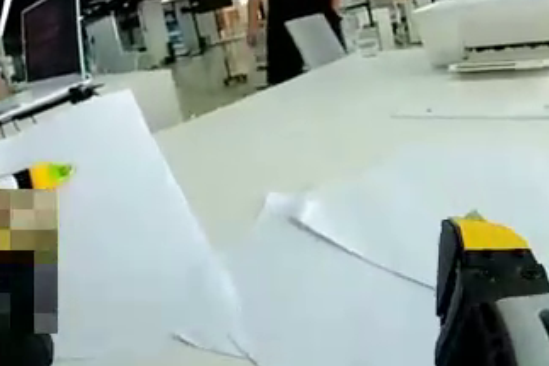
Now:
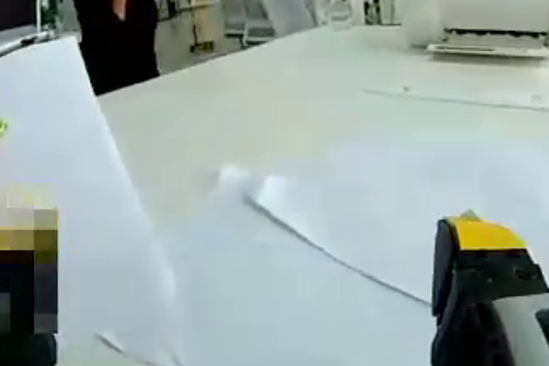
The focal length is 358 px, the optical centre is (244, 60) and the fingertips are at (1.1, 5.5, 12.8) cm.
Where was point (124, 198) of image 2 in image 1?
[185, 224]
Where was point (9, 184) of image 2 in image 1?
[81, 219]
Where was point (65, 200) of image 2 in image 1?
[133, 228]
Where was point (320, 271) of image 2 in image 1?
[363, 276]
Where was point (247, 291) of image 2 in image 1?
[297, 292]
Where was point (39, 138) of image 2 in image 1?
[106, 177]
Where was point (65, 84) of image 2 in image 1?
[123, 127]
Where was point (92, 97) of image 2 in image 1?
[149, 137]
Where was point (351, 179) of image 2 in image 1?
[381, 197]
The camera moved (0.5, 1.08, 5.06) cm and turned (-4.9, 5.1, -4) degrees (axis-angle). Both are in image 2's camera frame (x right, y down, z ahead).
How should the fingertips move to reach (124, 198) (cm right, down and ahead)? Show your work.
Match in image 1: (185, 224)
Lens distortion: too large to triangulate
Depth by eye ≈ 27.0 cm
Right of the camera ≈ -9.9 cm
Down from the camera ≈ 11.4 cm
Offset = (right, down, depth) − fingertips = (-9.9, 11.4, 27.0) − (1.1, 5.5, 12.8) = (-11.0, 5.9, 14.2) cm
Between the fingers? no
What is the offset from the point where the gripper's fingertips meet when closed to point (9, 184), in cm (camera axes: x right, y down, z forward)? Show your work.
Match in image 1: (81, 219)
Lens distortion: too large to triangulate
Depth by eye ≈ 24.8 cm
Right of the camera ≈ -20.3 cm
Down from the camera ≈ 10.7 cm
Offset = (right, down, depth) − fingertips = (-20.3, 10.7, 24.8) − (1.1, 5.5, 12.8) = (-21.4, 5.2, 12.0) cm
Between the fingers? no
